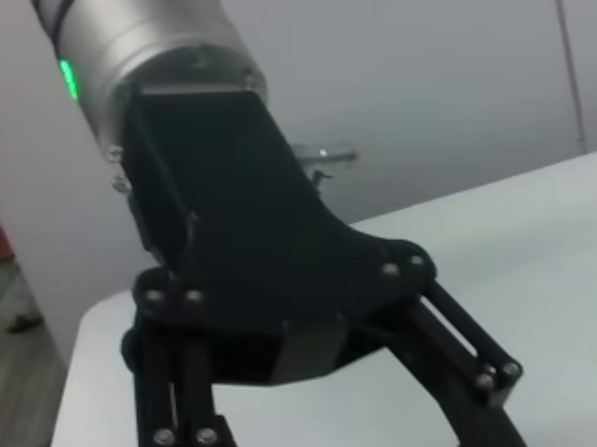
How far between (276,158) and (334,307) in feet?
0.192

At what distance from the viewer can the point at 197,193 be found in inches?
12.84

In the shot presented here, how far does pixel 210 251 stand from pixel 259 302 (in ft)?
0.068

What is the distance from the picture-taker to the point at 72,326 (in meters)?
0.810

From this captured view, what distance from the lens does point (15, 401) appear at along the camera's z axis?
220.9cm

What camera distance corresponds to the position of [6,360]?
7.830 ft

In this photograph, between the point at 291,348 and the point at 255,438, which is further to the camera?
the point at 255,438

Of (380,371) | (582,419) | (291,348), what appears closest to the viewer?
(291,348)

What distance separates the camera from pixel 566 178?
675 millimetres

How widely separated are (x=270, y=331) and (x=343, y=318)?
0.022 metres

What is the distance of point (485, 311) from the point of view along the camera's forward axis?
1.829ft

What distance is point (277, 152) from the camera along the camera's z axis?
345 millimetres

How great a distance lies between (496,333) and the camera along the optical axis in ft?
1.750

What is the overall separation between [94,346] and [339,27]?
25.6 cm

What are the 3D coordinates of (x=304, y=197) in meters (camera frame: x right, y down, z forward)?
(0.002, -0.008, 0.334)

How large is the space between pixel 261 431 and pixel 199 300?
0.230m

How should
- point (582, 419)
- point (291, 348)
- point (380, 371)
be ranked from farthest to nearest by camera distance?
point (380, 371), point (582, 419), point (291, 348)

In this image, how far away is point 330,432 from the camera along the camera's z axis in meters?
0.498

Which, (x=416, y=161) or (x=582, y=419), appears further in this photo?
(x=416, y=161)

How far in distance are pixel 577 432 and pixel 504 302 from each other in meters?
0.123

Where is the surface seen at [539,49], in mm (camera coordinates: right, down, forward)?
(156, -113, 737)

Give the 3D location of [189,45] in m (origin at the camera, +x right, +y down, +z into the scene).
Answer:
(-0.034, -0.056, 0.368)

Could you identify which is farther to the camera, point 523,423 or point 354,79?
point 354,79
